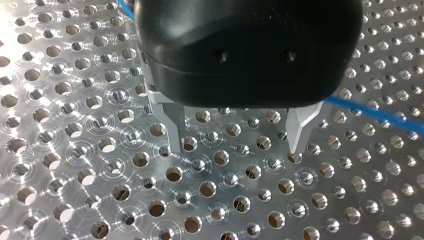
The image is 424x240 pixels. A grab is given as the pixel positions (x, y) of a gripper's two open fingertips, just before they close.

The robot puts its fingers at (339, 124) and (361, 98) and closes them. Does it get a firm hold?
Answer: No

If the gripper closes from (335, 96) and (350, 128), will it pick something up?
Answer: Yes

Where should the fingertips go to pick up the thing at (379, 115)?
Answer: [[343, 92], [358, 130]]

